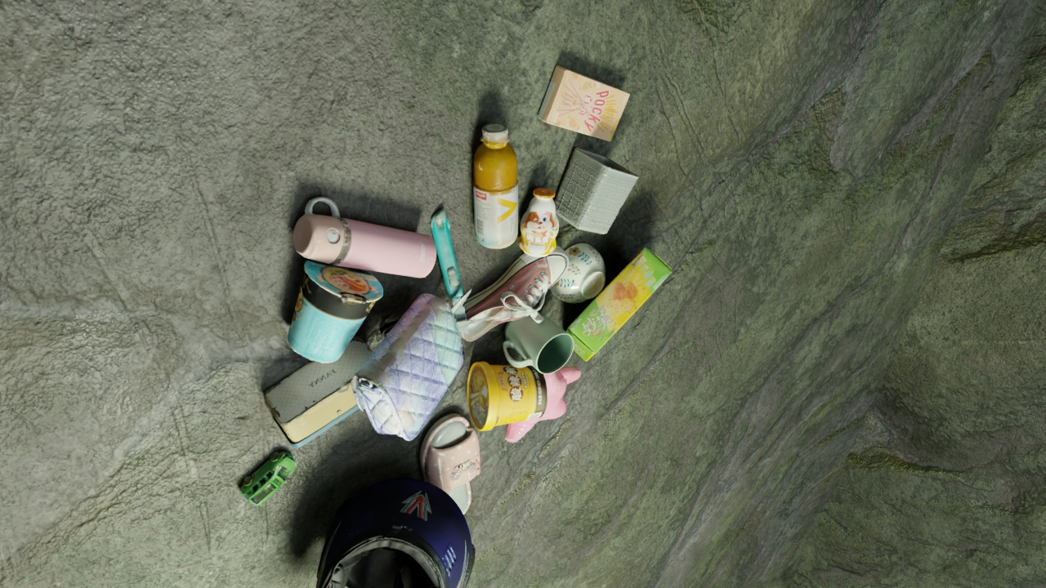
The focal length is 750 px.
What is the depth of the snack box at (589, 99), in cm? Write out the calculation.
Edge pixels: (546, 92), (619, 121)
Physical size ≈ 12.4 cm
Size in pixels = √((619 - 546)² + (121 - 92)²) = 79 px
Distance = focal length × physical size / size in pixels = 750 × 12.4 / 79 = 117.7 cm
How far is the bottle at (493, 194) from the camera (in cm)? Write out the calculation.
Edge pixels: (496, 123), (495, 249)
Physical size ≈ 18.9 cm
Size in pixels = √((496 - 495)² + (249 - 123)²) = 126 px
Distance = focal length × physical size / size in pixels = 750 × 18.9 / 126 = 112.5 cm
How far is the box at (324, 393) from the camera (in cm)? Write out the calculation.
Edge pixels: (272, 417), (371, 353)
Physical size ≈ 17.2 cm
Size in pixels = √((371 - 272)² + (417 - 353)²) = 118 px
Distance = focal length × physical size / size in pixels = 750 × 17.2 / 118 = 109.3 cm
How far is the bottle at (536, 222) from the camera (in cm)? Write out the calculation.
Edge pixels: (544, 187), (535, 257)
Physical size ≈ 11.4 cm
Size in pixels = √((544 - 535)² + (257 - 187)²) = 71 px
Distance = focal length × physical size / size in pixels = 750 × 11.4 / 71 = 120.4 cm
